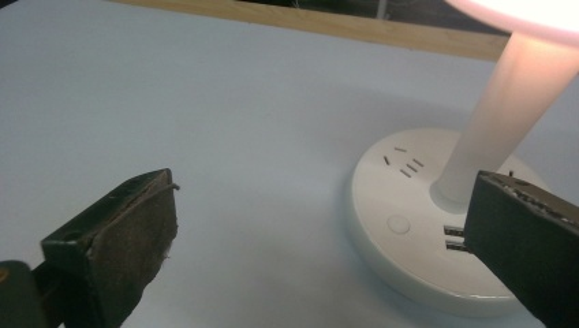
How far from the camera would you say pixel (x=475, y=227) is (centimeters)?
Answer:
8.5 centimeters.
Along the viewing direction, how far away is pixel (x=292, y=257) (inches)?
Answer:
7.3 inches.
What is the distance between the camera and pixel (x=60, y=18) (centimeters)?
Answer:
40.8 centimeters.
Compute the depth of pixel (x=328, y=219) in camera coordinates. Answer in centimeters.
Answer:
20.2 centimeters.
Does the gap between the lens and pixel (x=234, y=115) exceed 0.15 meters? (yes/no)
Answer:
Yes.
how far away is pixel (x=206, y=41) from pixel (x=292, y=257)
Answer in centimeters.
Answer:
28.3 centimeters.
